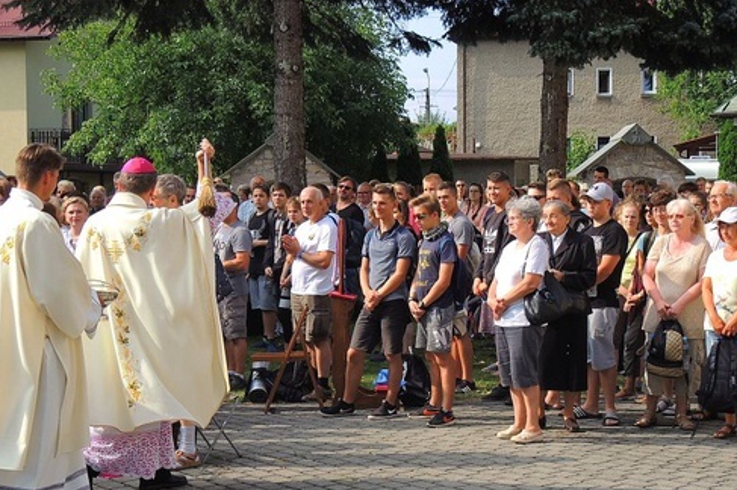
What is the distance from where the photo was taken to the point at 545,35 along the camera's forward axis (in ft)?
71.7

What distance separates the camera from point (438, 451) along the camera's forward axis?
929 centimetres

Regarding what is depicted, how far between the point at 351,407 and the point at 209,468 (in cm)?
258

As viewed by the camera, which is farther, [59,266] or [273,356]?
[273,356]

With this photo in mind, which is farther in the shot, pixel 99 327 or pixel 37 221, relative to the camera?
pixel 99 327

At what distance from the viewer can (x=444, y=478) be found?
831 cm

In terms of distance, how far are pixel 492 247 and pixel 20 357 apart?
658 centimetres

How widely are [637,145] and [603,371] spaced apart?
30286 millimetres

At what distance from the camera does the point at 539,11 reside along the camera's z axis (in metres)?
21.8

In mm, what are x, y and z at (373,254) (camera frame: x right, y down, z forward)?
(40, 86, 11042)

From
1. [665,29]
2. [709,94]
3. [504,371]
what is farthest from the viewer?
[709,94]

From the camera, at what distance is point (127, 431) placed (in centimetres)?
766

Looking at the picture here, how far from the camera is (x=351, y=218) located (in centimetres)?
1446

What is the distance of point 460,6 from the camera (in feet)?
76.8

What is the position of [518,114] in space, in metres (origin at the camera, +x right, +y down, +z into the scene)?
(7.02, -6.13, 59.62)

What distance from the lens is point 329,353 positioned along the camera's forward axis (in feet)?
37.7

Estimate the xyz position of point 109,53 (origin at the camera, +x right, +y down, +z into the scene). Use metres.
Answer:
(-7.93, -5.87, 39.40)

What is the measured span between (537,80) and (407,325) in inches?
1938

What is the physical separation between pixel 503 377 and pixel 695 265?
175 cm

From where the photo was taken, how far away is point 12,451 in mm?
6424

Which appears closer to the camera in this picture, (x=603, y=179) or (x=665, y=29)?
(x=603, y=179)

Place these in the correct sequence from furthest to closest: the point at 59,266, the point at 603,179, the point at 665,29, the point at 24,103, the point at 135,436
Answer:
the point at 24,103 > the point at 665,29 > the point at 603,179 > the point at 135,436 > the point at 59,266

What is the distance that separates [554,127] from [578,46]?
4.84ft
